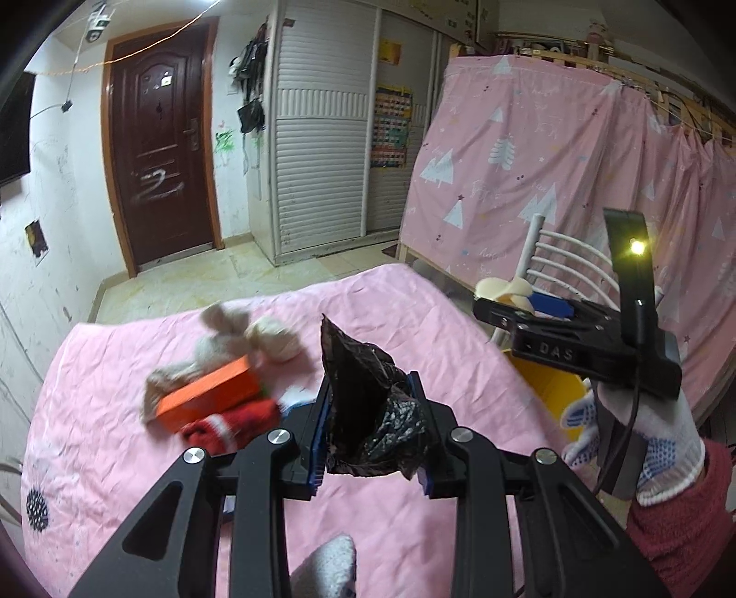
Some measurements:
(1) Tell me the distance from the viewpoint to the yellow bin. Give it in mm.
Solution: 472 millimetres.
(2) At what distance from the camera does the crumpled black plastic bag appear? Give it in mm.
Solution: 90 millimetres.
